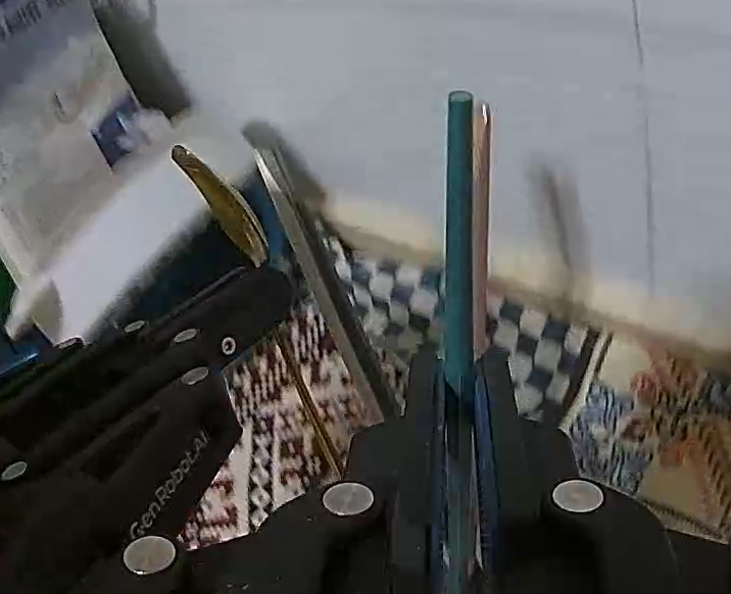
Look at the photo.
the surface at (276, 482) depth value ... 37 cm.
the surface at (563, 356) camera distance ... 34 cm.
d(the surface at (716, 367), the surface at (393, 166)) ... 21 cm.
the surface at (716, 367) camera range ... 28 cm.
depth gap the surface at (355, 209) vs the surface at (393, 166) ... 6 cm.
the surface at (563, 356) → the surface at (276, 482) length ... 18 cm.
